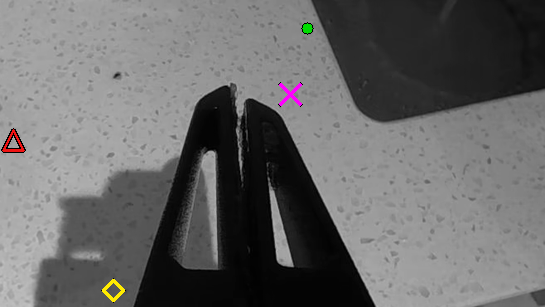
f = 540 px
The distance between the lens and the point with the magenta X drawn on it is 12 inches.
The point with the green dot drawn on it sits 13 inches from the camera.
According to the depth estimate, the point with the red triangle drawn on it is 10 inches from the camera.
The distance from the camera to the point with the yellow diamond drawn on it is 10 inches.
